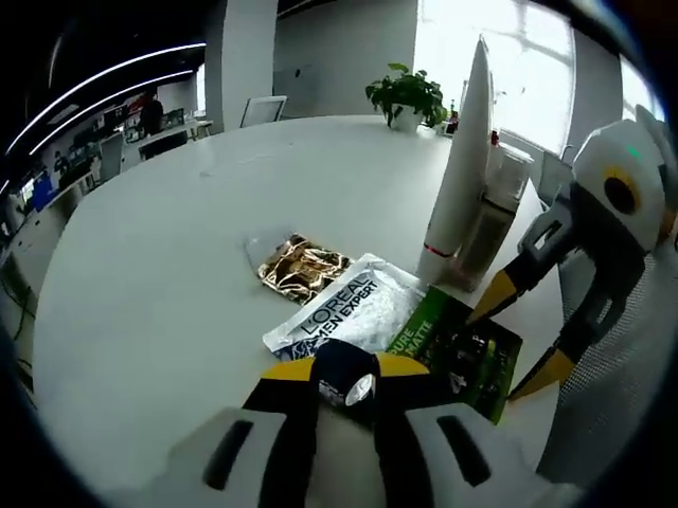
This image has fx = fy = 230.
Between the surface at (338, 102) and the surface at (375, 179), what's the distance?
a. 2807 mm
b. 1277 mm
a
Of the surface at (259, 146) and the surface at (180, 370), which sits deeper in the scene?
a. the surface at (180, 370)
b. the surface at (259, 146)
b
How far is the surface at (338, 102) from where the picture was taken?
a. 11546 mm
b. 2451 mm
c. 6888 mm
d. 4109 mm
b
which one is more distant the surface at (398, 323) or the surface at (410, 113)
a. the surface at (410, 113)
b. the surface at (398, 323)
a
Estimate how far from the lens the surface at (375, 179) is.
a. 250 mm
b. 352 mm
b
